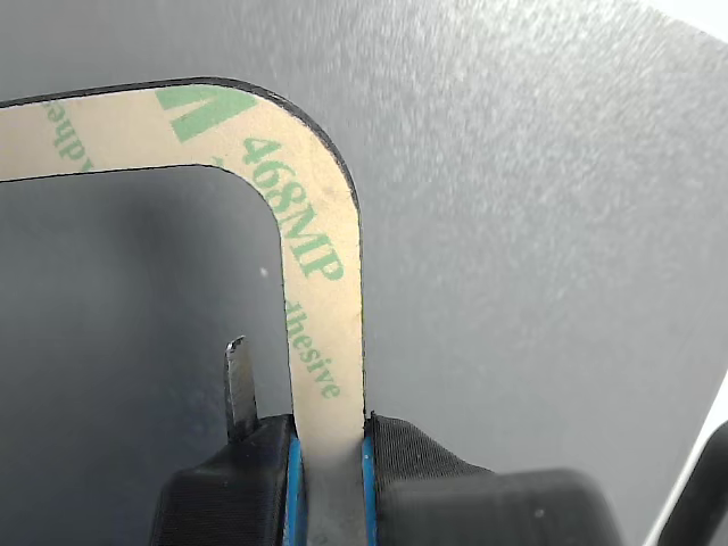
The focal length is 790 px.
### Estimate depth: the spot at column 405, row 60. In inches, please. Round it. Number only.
6

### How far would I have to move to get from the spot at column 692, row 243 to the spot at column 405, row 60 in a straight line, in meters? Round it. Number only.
0.09

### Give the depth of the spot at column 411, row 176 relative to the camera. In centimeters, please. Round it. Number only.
18

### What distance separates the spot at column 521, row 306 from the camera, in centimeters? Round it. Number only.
19

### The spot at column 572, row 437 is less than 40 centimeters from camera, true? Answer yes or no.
yes

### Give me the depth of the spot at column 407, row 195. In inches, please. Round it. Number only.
7

